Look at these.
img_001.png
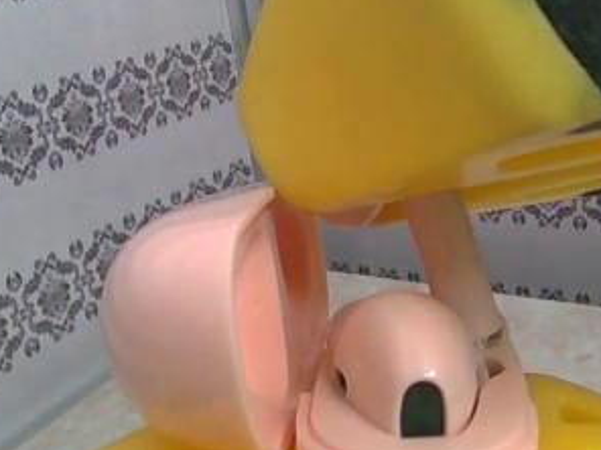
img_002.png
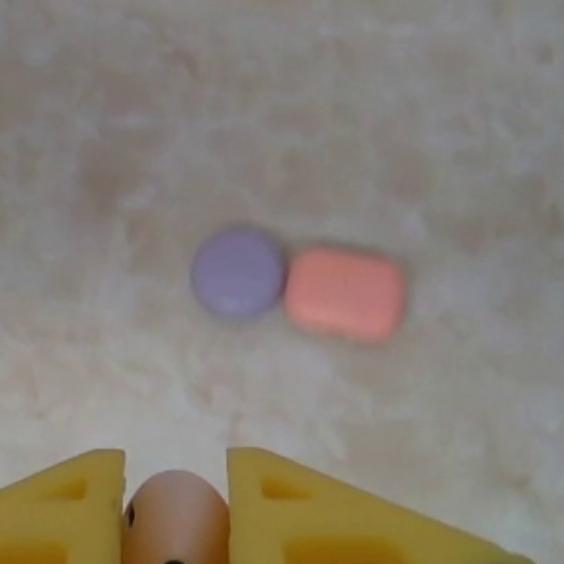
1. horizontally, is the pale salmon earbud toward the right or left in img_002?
Left.
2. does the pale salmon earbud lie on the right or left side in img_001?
Right.
